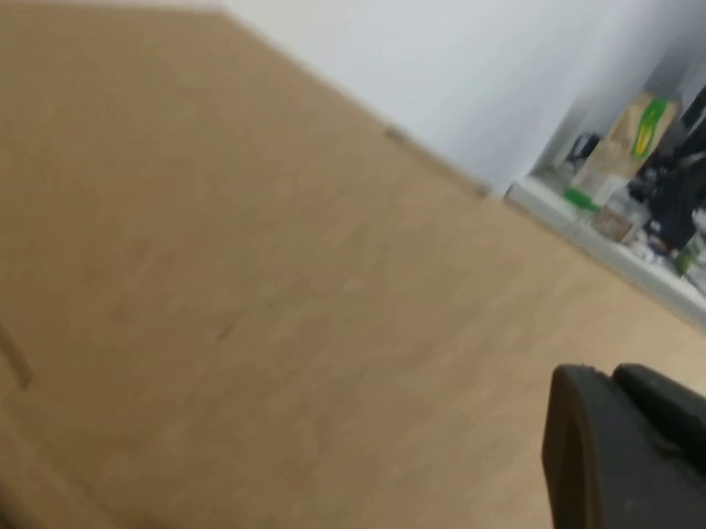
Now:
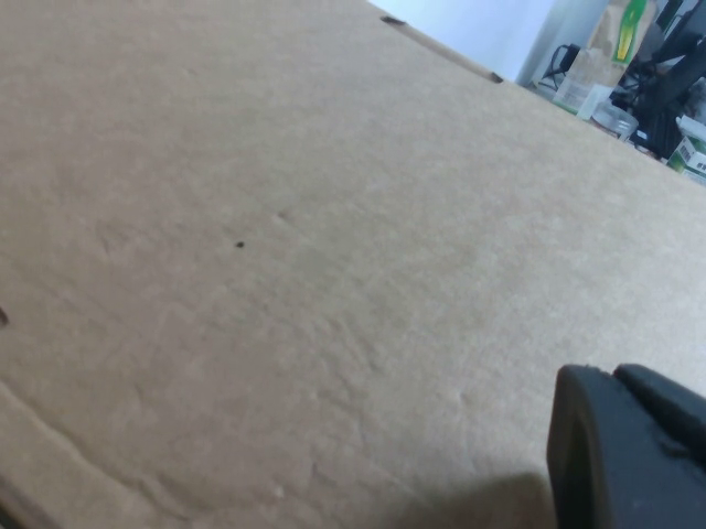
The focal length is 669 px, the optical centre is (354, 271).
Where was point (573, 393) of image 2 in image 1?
on the gripper
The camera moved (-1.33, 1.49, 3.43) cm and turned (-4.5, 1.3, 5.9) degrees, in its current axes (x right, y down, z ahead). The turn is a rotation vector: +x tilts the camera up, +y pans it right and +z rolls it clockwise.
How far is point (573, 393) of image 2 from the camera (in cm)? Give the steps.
In image 1: it moves with the camera, so can't triangulate
Depth ~ 10.6 cm
